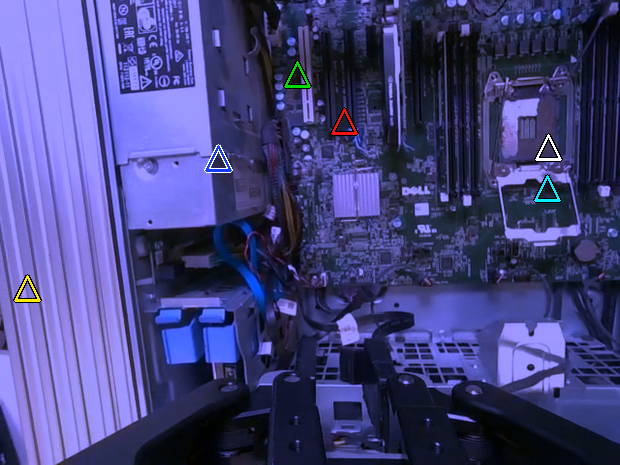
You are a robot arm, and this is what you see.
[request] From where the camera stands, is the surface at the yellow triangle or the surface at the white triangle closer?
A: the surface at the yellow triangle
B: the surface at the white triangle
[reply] B
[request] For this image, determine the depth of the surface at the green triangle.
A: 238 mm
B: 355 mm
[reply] B
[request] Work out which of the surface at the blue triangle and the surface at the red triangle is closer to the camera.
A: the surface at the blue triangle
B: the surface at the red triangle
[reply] A
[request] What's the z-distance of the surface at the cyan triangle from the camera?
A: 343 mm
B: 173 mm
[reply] A
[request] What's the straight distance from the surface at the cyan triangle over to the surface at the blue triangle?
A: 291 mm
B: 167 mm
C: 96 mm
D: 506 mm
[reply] A
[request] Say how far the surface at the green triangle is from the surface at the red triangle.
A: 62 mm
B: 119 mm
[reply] A
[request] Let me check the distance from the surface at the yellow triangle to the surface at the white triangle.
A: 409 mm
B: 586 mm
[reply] B
